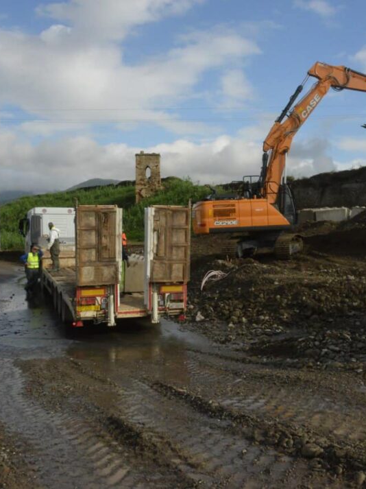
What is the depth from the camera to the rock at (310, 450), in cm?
458.2
